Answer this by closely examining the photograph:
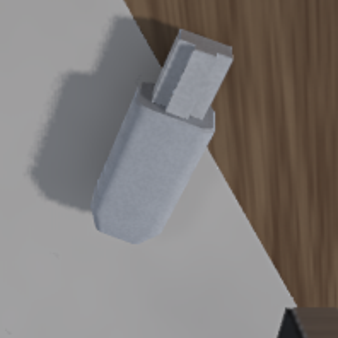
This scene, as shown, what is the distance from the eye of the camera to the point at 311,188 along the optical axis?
175 mm

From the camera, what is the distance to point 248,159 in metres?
0.17

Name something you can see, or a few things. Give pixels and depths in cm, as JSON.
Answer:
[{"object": "plug", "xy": [161, 140], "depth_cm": 15.3}]

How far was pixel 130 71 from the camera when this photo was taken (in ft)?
0.53

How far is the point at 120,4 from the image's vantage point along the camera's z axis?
0.502 feet
